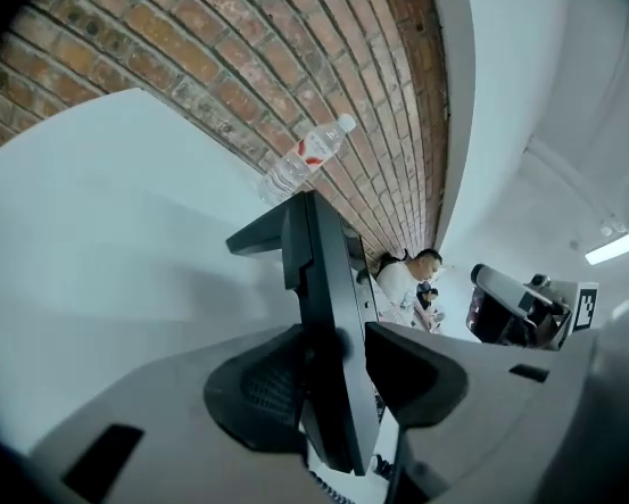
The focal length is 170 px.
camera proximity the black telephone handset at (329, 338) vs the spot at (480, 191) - The black telephone handset at (329, 338)
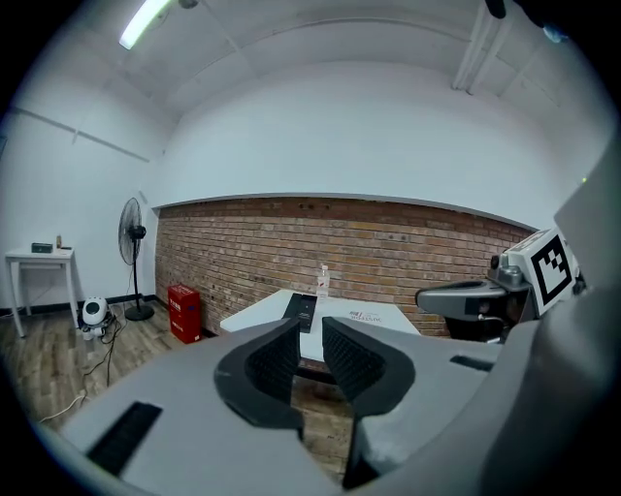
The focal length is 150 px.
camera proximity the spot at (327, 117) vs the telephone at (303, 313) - The telephone at (303, 313)
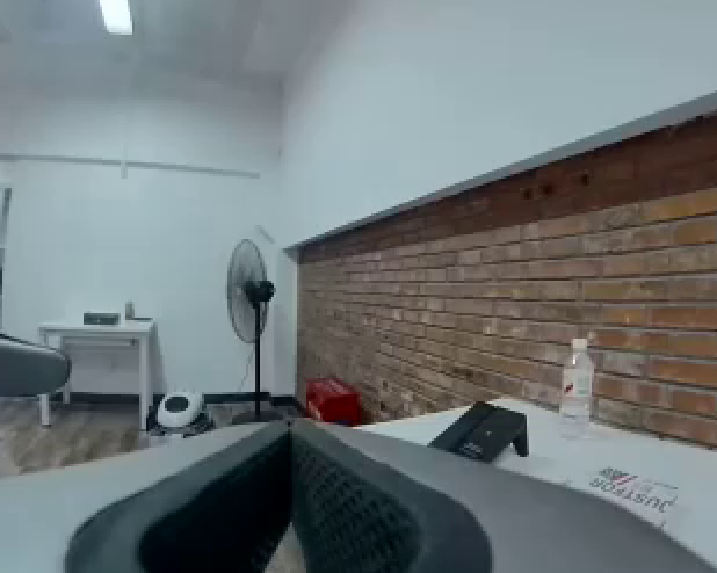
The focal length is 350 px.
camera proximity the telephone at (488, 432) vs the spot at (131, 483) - The spot at (131, 483)
